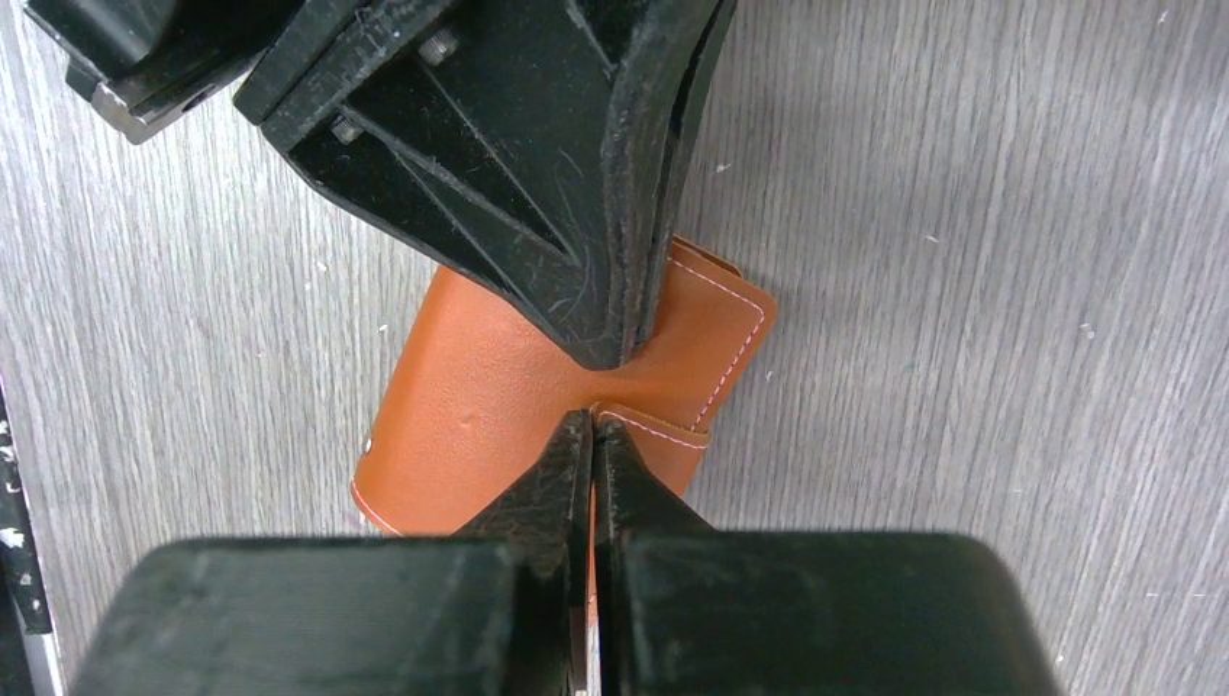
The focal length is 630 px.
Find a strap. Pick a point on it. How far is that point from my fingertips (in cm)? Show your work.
Where the fingertips would meet: pixel (594, 432), depth ≈ 14.9 cm
Strap: pixel (658, 442), depth ≈ 15.3 cm
Forward = object depth − fingertip depth = 15.3 − 14.9 = 0.4 cm
Right of the fingertips ≈ 1.6 cm
Down from the fingertips ≈ 0.3 cm
Straight-line distance = √(forward² + right² + down²) = √(0.4² + 1.6² + 0.3²) = 1.7 cm
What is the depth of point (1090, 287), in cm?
15.8
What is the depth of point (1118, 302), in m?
0.159
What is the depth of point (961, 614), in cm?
3.2
